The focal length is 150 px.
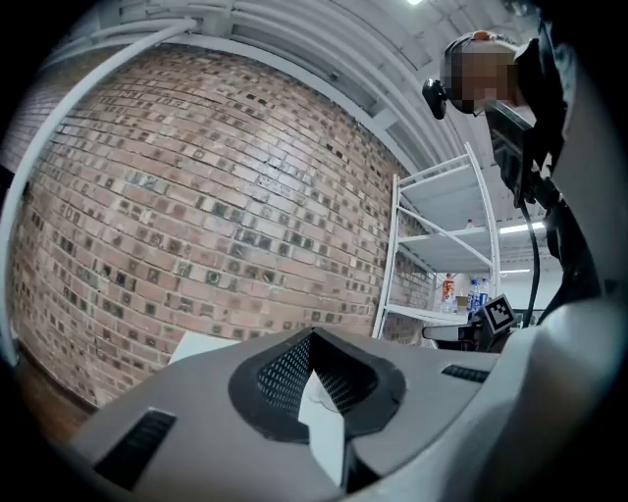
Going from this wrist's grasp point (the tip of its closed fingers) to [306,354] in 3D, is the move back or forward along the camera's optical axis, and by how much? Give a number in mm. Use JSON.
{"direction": "back", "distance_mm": 19}

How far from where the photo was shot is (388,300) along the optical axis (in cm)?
82.1

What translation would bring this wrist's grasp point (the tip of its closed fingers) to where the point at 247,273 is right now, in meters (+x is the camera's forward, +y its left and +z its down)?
(0.419, 0.259, 0.038)

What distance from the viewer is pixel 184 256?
16.64 inches

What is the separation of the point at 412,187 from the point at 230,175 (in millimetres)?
1147

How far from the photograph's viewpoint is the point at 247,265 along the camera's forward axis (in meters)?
0.53

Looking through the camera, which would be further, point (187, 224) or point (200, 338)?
point (187, 224)

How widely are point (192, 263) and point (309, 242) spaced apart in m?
0.48

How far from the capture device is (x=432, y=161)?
1326 millimetres

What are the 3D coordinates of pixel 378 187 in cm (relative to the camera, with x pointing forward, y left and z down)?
(98.3, -46.5, -44.6)

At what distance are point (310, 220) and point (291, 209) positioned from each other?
10.1 cm

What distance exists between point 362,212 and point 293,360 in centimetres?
89.9

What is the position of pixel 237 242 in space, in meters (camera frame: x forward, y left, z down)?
(0.521, 0.287, -0.024)

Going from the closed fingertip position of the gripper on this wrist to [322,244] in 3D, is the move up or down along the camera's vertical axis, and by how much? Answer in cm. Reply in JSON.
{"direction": "up", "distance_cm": 7.4}

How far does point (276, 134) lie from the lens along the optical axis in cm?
63.0

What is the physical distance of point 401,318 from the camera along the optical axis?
1.06 m

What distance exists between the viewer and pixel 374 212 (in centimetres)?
92.4

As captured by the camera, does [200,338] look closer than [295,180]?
Yes

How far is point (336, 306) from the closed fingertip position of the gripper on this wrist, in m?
0.66

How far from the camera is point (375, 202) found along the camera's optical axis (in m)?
0.94

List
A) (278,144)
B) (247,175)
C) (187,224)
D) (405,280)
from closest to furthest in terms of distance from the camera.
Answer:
1. (187,224)
2. (247,175)
3. (278,144)
4. (405,280)

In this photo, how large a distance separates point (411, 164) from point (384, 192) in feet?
2.98

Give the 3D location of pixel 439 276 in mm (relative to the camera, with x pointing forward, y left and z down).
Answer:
(1428, -1471, 332)

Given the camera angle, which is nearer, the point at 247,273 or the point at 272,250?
the point at 247,273

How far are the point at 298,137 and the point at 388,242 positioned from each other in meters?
0.87

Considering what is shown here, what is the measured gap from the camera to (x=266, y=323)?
0.54 metres

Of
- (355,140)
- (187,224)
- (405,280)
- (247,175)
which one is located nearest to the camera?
(187,224)
